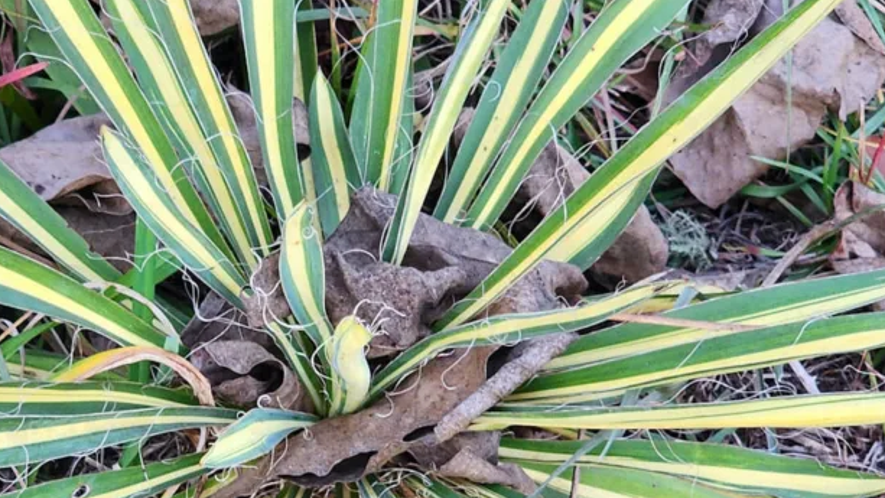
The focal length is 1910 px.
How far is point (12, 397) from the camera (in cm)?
74.0
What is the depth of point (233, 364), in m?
0.771
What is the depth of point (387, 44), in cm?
80.9
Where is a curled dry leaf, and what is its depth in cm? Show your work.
Position in the image: (393, 329)
Edges: (218, 397), (582, 292)
Size in the image = sqrt((582 - 218)^2 + (397 - 292)^2) = 379 px
Physical size: about 15.3 cm
Depth = focal length * physical size / size in the image = 1910 * 15.3 / 379 = 77.1 cm
